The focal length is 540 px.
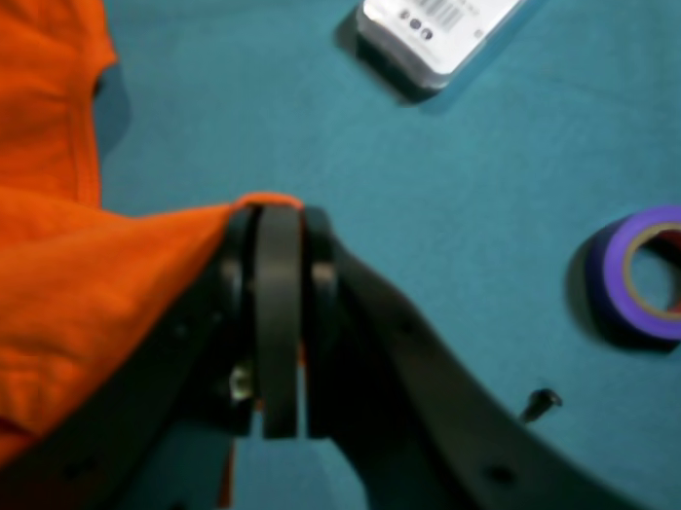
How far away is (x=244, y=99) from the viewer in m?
0.228

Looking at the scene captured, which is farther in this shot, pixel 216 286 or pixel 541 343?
pixel 541 343

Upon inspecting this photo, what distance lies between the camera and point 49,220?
17.8 centimetres

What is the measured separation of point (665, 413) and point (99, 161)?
25.7 centimetres

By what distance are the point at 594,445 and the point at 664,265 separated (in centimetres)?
7.9

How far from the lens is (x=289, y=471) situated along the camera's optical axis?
0.215 metres

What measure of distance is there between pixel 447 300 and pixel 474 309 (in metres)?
0.012

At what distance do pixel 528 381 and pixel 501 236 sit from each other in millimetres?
61

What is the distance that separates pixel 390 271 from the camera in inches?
8.85

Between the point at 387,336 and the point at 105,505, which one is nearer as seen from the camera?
the point at 105,505

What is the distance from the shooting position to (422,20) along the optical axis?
8.62 inches

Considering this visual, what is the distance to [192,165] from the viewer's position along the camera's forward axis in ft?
0.734

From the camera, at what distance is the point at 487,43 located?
23.8 centimetres

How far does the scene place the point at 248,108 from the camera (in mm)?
228

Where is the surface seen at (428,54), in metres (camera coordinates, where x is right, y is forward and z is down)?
(0.034, 0.217, -0.079)

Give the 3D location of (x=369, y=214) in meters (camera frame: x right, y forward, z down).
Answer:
(0.012, 0.227, -0.017)

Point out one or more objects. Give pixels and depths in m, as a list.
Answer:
- barcode (437, 4): 0.220 m
- red core (665, 271): 0.231 m

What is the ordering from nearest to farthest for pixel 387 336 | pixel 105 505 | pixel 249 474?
1. pixel 105 505
2. pixel 387 336
3. pixel 249 474
